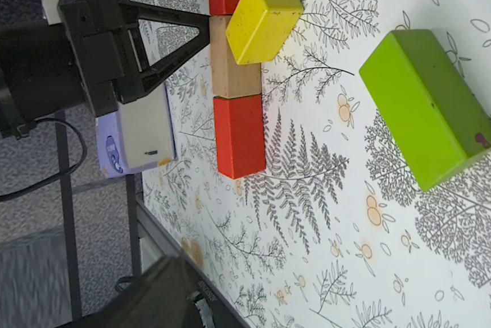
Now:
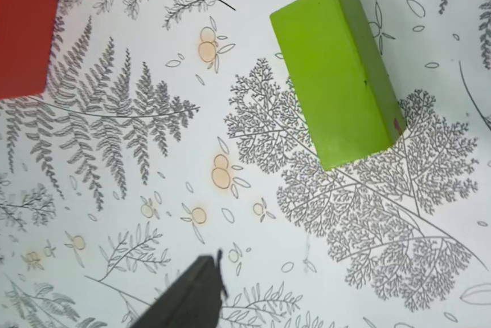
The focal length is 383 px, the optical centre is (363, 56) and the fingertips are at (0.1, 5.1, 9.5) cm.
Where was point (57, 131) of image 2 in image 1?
[276, 195]
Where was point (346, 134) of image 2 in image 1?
[429, 155]
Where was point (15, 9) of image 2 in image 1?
[239, 115]
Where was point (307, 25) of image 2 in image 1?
[383, 71]
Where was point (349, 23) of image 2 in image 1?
[411, 58]
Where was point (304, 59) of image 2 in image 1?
[388, 99]
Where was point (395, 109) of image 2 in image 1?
[484, 125]
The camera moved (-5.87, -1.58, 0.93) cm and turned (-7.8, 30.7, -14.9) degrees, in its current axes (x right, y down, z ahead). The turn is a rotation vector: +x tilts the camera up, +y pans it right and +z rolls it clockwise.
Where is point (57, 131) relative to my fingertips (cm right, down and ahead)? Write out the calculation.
In image 1: (276, 195)
Lens distortion: small
Without the rotation = (276, 195) rotated by (7.8, -30.7, 14.9) degrees = (-30, 109)
Shift in x = -30 - 57 = -87 px
Pixels from centre = -30 - 363 = -393 px
Depth = (focal length * move right - pixels from centre * move ahead) / shift = (383 * (-5.87) - (-393) * 0.93) / (-87) = (-2248.21 - (-365.49)) / (-87) = -1882.72 / (-87) = 21.6 cm
Right of the camera: about -17.4 cm
Down from the camera: about 3.9 cm
From the fingertips = (right, down, depth) - fingertips = (-17.4, 3.9, 21.6) - (0.1, 5.1, 9.5) = (-17.5, -1.2, 12.1) cm
Would closing now pinch that exact spot? no
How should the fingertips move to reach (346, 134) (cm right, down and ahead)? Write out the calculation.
In image 1: (429, 155)
Lens distortion: small
Without the rotation = (429, 155) rotated by (7.8, -30.7, 14.9) degrees = (197, 91)
Shift in x = 197 - 346 = -149 px
Pixels from centre = 197 - 363 = -166 px
Depth = (focal length * move right - pixels from centre * move ahead) / shift = (383 * (-5.87) - (-166) * 0.93) / (-149) = (-2248.21 - (-154.38)) / (-149) = -2093.83 / (-149) = 14.1 cm
Right of the camera: about -0.7 cm
Down from the camera: about 2.7 cm
From the fingertips = (right, down, depth) - fingertips = (-0.7, 2.7, 14.1) - (0.1, 5.1, 9.5) = (-0.8, -2.4, 4.6) cm
Would closing now pinch that exact spot? no
